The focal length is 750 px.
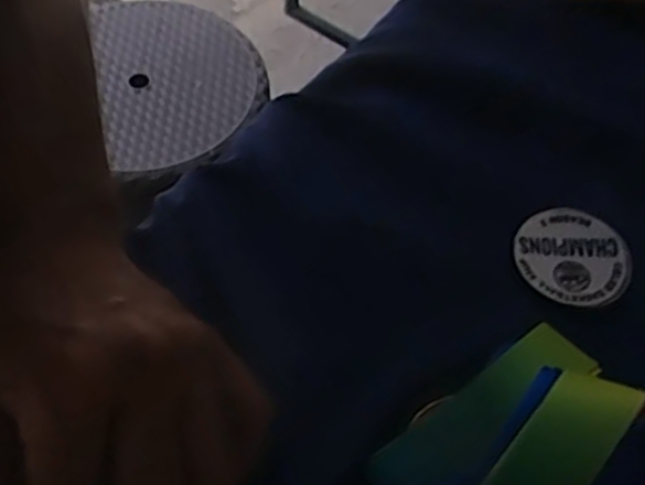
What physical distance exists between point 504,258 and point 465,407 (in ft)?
0.26

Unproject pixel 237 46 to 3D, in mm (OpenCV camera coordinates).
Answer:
(-106, -238, 945)

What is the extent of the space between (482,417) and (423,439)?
0.02 m

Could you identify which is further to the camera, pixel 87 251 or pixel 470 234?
pixel 470 234

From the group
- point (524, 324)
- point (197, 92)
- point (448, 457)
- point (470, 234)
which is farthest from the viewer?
point (197, 92)

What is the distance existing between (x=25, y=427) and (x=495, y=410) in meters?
0.15

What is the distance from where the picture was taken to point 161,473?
0.21m

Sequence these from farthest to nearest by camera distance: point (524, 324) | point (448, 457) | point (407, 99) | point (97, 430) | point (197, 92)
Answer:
point (197, 92) > point (407, 99) > point (524, 324) > point (448, 457) > point (97, 430)

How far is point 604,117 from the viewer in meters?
0.37

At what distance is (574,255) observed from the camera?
31.9 cm

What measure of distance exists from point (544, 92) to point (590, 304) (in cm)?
11.7

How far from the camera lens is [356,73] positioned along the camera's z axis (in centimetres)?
37.5

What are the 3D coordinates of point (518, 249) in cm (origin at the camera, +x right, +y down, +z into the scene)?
(8.2, 0.4, 32.2)

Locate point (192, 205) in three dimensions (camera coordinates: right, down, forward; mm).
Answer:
(-56, -16, 323)

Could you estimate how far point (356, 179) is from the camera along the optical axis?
13.44 inches

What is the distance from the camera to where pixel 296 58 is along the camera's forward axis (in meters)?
1.75

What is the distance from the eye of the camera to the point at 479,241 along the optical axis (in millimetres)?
326

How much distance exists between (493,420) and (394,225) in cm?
10.3

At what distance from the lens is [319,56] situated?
1702 mm

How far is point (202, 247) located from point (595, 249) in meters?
0.16

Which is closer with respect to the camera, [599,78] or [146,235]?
[146,235]

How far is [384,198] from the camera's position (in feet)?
1.10

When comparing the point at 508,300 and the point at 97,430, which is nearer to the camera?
the point at 97,430
